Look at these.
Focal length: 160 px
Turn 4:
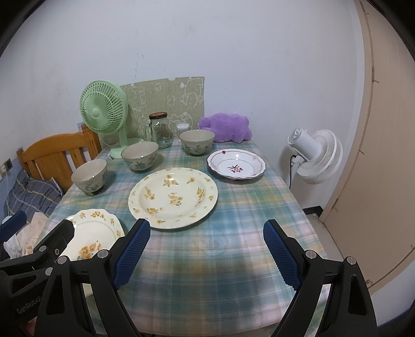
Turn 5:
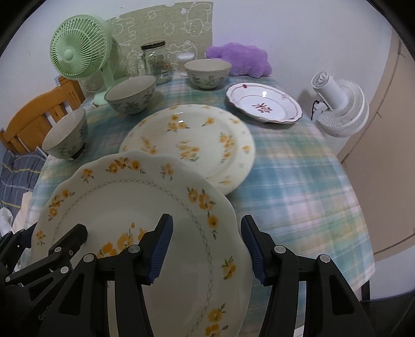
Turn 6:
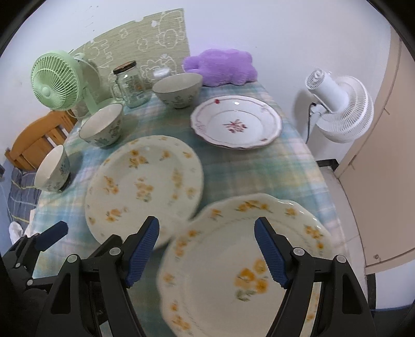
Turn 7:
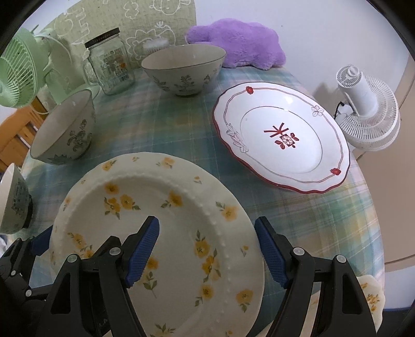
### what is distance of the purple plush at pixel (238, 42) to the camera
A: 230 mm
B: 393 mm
A: 230 mm

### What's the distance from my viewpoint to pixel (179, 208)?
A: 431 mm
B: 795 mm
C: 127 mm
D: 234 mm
C: 127 mm

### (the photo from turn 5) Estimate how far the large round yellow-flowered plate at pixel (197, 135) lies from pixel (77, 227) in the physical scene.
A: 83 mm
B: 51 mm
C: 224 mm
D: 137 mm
C: 224 mm

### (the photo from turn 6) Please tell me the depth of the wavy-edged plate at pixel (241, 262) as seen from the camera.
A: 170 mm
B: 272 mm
A: 170 mm

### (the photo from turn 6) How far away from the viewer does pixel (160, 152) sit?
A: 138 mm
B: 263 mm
B: 263 mm

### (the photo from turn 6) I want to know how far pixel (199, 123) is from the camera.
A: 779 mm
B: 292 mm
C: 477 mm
B: 292 mm

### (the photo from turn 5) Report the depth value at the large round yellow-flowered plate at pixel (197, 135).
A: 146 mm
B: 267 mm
B: 267 mm

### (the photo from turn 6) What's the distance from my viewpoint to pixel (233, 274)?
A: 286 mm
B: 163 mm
B: 163 mm

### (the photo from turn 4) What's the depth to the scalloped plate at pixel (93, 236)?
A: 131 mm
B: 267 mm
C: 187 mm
B: 267 mm

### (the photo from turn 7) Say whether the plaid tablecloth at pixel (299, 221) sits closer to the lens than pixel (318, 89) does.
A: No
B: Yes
B: Yes

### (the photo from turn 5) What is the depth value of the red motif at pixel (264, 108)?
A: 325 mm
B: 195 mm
A: 325 mm

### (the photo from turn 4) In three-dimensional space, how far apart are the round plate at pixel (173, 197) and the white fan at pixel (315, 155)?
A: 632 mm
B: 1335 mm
A: 632 mm

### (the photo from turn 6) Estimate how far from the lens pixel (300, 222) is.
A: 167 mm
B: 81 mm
A: 167 mm

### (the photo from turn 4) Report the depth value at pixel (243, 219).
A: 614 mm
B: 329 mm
B: 329 mm

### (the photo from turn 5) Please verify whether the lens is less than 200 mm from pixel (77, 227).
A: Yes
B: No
A: Yes

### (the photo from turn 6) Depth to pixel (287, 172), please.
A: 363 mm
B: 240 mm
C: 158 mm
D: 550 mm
B: 240 mm

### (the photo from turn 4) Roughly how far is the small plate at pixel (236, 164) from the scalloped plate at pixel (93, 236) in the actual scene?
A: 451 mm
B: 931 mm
A: 451 mm

